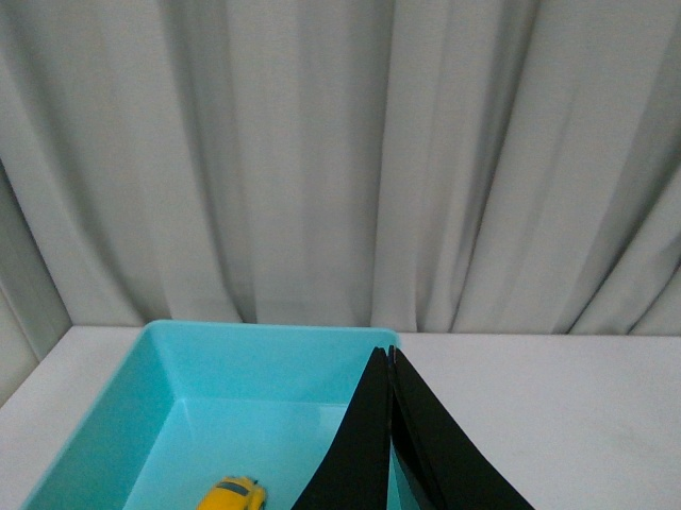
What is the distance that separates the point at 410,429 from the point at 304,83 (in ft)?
1.14

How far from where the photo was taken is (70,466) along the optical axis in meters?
0.29

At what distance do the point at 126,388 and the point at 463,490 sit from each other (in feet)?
1.22

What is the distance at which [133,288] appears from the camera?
517mm

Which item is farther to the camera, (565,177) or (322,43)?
(565,177)

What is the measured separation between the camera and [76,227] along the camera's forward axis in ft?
1.46

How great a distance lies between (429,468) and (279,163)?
0.37 metres

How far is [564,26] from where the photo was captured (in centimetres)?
33.5

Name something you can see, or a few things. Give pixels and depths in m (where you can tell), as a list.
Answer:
- teal bin [255, 350]
- yellow beetle toy [232, 495]: 0.329 m

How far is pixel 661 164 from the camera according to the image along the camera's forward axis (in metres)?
0.42

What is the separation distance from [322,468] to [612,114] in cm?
42.2

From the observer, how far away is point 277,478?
0.38 m

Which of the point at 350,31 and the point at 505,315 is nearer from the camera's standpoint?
the point at 350,31

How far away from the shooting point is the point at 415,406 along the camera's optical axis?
3.02 inches

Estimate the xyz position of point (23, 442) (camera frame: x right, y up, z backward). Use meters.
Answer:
(-0.310, -0.178, -0.412)

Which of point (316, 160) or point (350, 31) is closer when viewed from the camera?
point (350, 31)

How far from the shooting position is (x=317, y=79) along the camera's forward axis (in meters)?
0.37

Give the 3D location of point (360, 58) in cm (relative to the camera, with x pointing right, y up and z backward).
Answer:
(1.7, 17.4, -36.3)
